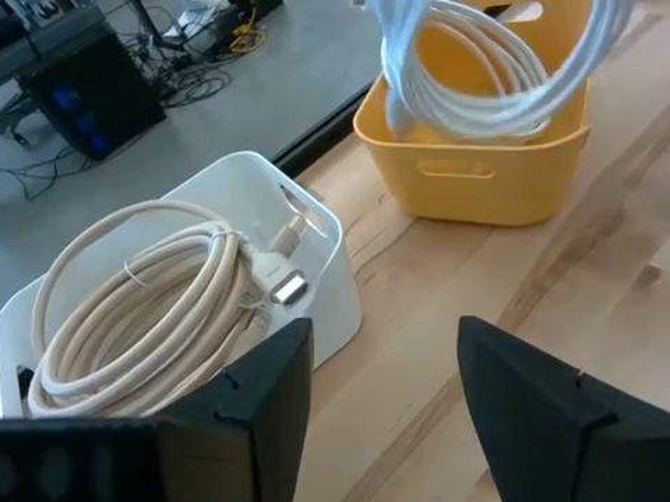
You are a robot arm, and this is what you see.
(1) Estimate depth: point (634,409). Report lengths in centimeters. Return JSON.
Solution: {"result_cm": 6.1}
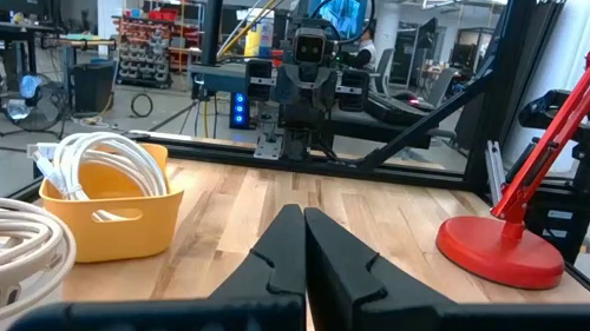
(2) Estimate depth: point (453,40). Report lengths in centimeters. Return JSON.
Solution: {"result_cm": 432.4}
